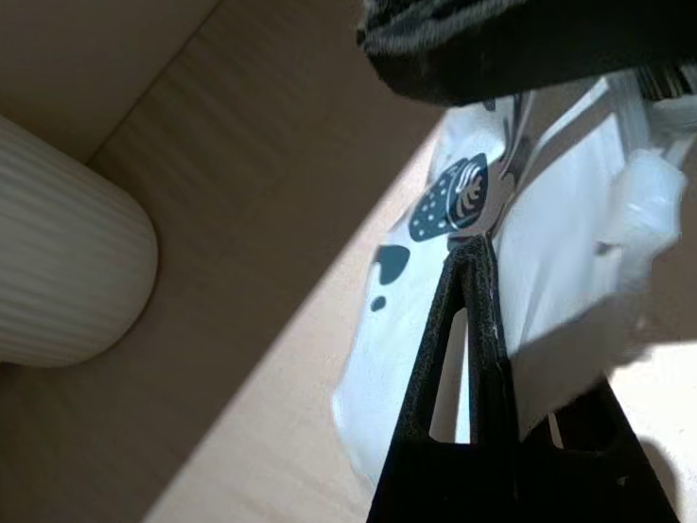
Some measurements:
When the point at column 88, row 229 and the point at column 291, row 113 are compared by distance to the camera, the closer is the point at column 88, row 229.
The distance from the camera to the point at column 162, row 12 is three hundred twenty millimetres.
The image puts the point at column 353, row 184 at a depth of two hundred seventy-nine millimetres.
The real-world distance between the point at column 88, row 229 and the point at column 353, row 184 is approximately one hundred eight millimetres.
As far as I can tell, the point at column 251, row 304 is two hundred seventy-eight millimetres from the camera.
